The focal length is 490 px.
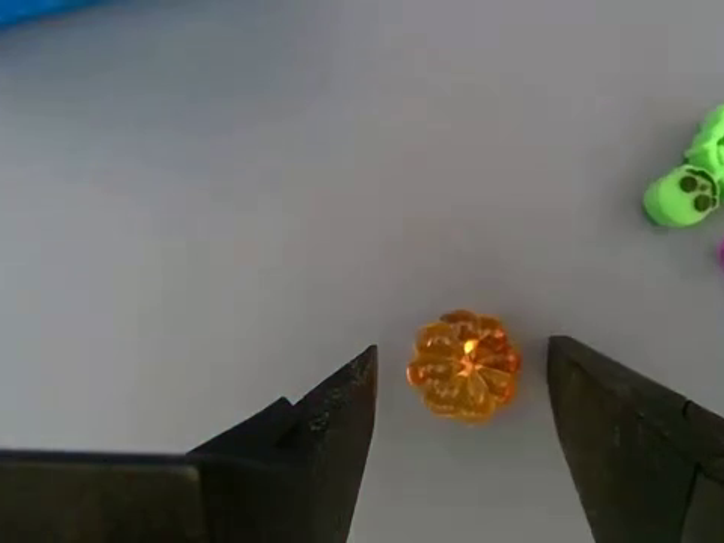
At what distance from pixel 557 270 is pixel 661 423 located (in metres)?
0.045

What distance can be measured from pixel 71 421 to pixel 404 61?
0.384ft

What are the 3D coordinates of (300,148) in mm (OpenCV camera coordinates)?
(-14, -28, 114)

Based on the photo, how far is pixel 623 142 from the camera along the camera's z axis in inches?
3.92

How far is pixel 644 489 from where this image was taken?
0.065 meters

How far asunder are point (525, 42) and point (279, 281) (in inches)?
3.00

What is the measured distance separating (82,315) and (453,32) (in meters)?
0.110

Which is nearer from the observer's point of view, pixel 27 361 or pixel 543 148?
pixel 543 148

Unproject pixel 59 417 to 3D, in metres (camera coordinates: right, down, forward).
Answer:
(-0.074, 0.036, 0.125)

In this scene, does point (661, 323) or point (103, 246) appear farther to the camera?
point (103, 246)

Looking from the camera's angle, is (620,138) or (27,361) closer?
(620,138)

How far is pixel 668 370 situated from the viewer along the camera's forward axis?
9.8 cm

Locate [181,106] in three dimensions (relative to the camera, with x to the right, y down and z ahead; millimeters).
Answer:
(-42, -39, 119)

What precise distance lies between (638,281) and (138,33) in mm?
129

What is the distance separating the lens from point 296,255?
114 mm

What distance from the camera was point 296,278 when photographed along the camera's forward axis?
4.48 inches

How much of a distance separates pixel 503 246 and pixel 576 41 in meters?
0.047

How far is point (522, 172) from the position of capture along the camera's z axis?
0.104 metres

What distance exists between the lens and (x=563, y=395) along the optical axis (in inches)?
3.61

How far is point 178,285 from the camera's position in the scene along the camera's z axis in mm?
119

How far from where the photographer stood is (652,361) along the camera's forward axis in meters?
0.098
